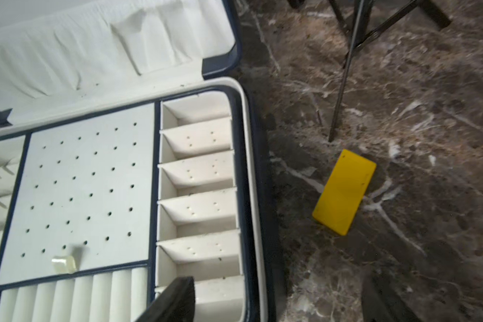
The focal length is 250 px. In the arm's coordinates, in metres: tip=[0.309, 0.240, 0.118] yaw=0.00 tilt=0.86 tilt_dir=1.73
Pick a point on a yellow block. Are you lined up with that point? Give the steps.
Yellow block: at (352, 173)
Going straight down, the gripper lands at: (300, 268)
Gap right in the image ≈ 0.045 m
Gap up in the image ≈ 0.065 m
Image right, in the arm's axes = (cos(yaw), sin(yaw)) = (cos(0.00), sin(0.00)) = (1.000, 0.000)
Image up, in the arm's axes = (-sin(yaw), cos(yaw)) = (0.000, 1.000)
Move = gap right × image right + gap up × image up = 0.045 × (1.000, 0.000) + 0.065 × (0.000, 1.000) = (0.045, 0.065) m
Target = tip + move = (0.309, 0.240) + (0.045, 0.065) = (0.354, 0.305) m
Length of the move = √(0.045² + 0.065²) = 0.079 m
Lined up (within 0.02 m)? 0.079 ≥ 0.02, so no
